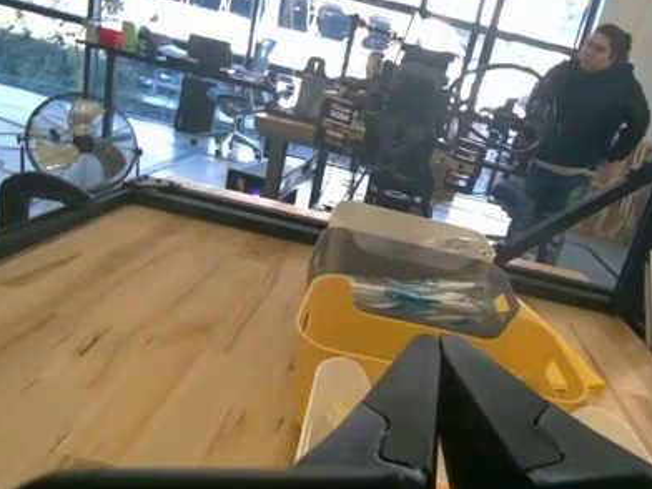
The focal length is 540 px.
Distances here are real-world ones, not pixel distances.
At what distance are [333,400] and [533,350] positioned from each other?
0.208m

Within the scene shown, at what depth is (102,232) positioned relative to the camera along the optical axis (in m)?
0.677

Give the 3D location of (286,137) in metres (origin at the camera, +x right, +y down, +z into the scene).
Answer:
(-0.141, -0.406, 2.086)

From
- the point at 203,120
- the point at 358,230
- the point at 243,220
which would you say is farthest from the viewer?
the point at 203,120

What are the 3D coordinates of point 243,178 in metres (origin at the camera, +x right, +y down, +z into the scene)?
(-0.401, -0.328, 2.779)

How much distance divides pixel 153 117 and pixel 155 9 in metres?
0.836

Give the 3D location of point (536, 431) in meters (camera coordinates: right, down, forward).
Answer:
(0.026, 0.023, 0.062)

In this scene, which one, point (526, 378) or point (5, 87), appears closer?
point (526, 378)

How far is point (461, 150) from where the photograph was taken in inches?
23.40

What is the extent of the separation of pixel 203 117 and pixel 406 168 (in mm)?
4193

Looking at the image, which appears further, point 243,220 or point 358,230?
point 243,220

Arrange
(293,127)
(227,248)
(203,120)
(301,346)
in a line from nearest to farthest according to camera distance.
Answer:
(301,346) → (227,248) → (293,127) → (203,120)

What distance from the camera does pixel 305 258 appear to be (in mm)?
723

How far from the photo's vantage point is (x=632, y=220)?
76.9 cm

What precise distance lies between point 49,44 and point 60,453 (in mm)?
5034

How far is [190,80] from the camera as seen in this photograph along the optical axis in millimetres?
4484

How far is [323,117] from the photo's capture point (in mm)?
604

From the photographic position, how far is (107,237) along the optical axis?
0.668m

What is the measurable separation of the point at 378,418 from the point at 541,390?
15.11 inches

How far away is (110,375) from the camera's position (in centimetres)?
41.5

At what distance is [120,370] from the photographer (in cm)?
42.1

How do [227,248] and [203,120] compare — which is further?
[203,120]

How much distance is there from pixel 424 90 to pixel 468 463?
566 millimetres
